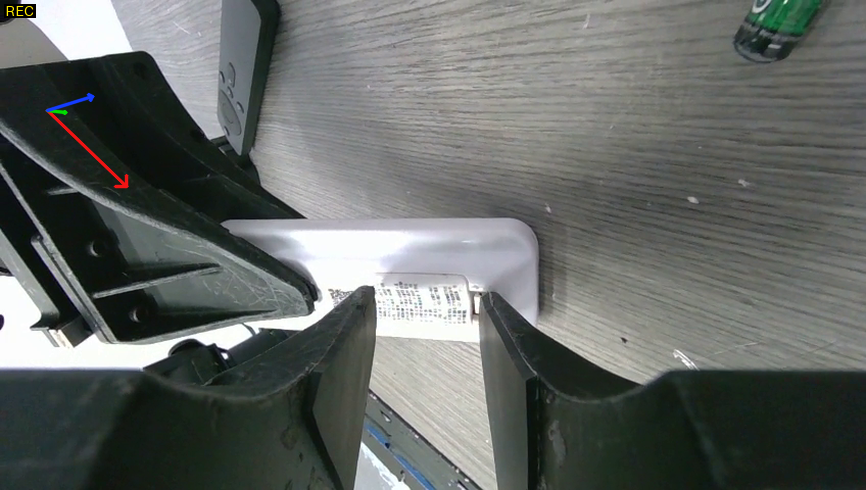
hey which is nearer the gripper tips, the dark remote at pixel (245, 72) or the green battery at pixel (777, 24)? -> the green battery
